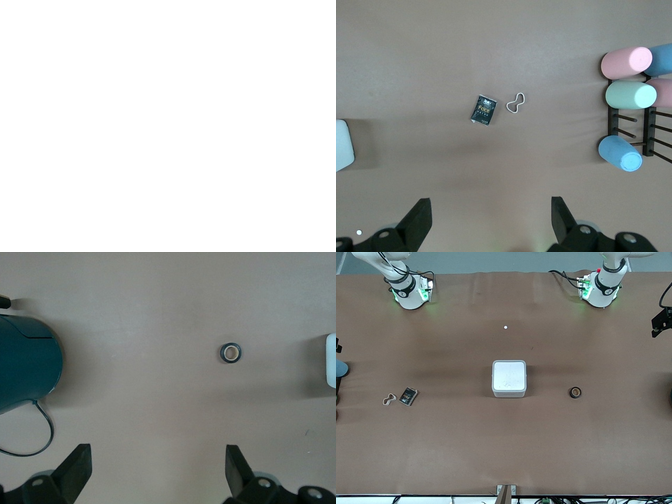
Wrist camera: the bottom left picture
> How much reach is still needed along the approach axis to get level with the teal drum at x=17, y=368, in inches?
Estimated 11.3 in.
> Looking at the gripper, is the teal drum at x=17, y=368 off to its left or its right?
For the teal drum at x=17, y=368, it's left.
